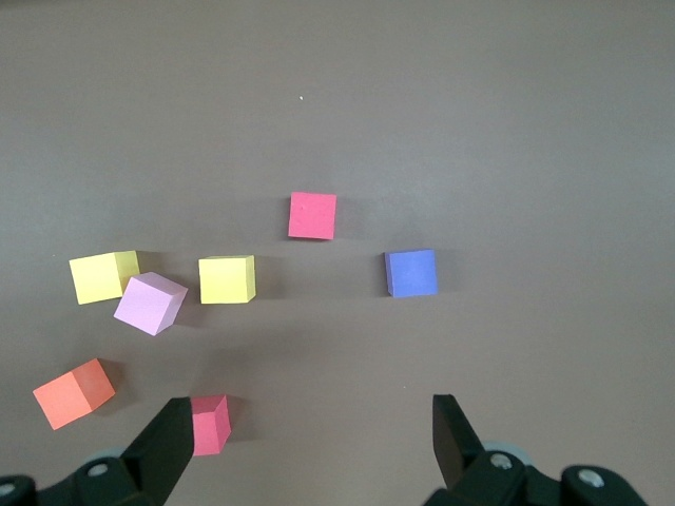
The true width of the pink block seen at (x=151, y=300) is 2.9 in.
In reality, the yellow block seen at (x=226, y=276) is 2.8 in wide.
